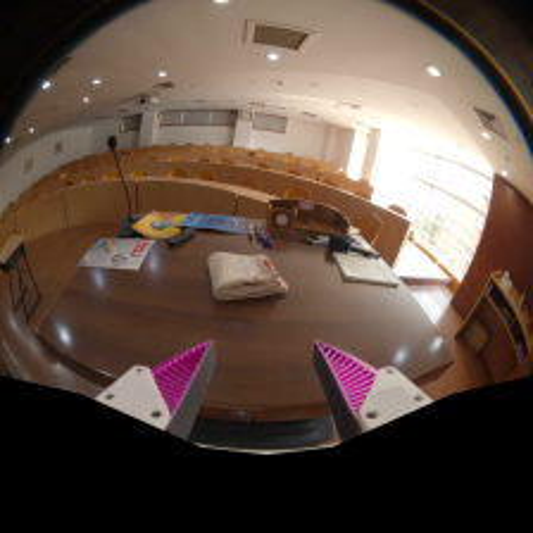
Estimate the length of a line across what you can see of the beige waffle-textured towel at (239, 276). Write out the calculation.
True span ~ 17.4 cm
Edges: (212, 276), (279, 276)
Span in pixels = 279 - 212 = 67 px
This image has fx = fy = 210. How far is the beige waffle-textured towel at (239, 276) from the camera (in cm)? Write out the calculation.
Distance = focal length * true span / span in pixels = 210 * 17.4 / 67 = 54.5 cm
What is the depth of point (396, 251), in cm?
251.4
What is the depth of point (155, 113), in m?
4.981
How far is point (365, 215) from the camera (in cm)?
232.3
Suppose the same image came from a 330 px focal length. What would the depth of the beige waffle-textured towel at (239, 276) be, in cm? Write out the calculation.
Distance = focal length * true span / span in pixels = 330 * 17.4 / 67 = 85.7 cm
